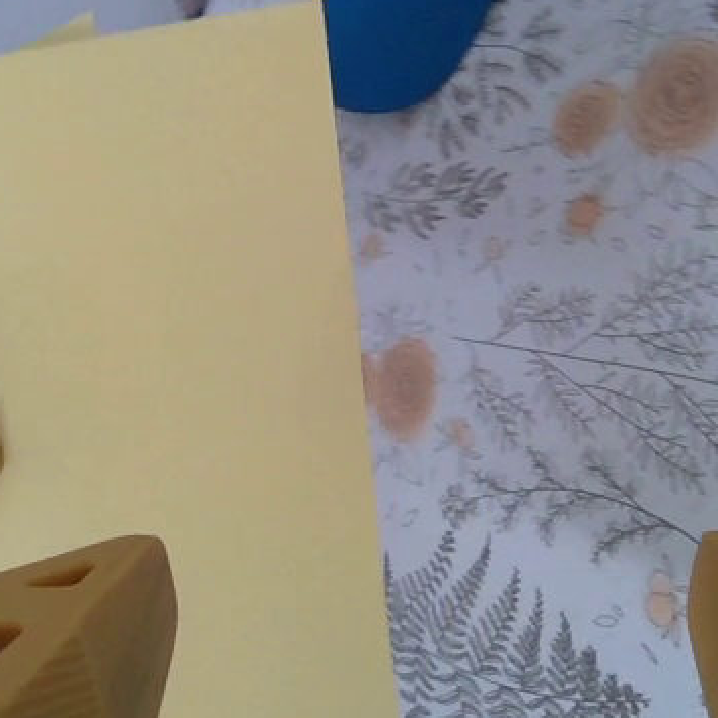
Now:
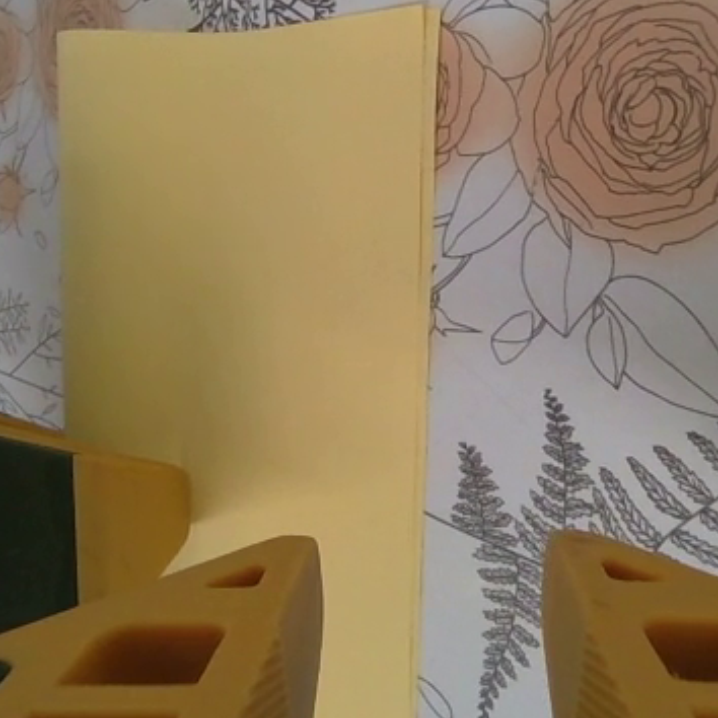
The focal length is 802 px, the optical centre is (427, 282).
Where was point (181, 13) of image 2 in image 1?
out of view
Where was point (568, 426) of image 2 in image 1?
out of view
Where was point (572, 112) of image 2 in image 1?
out of view
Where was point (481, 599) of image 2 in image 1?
out of view
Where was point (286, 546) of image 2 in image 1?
on the gripper
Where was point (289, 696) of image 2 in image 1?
on the gripper
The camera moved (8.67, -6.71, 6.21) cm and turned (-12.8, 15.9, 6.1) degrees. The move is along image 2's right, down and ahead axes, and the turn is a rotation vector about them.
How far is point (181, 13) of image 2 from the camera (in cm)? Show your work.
Match in image 1: out of view, so can't triangulate
Depth ≈ 17.1 cm
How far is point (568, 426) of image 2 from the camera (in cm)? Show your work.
Match in image 1: out of view, so can't triangulate
Depth ≈ 12.4 cm
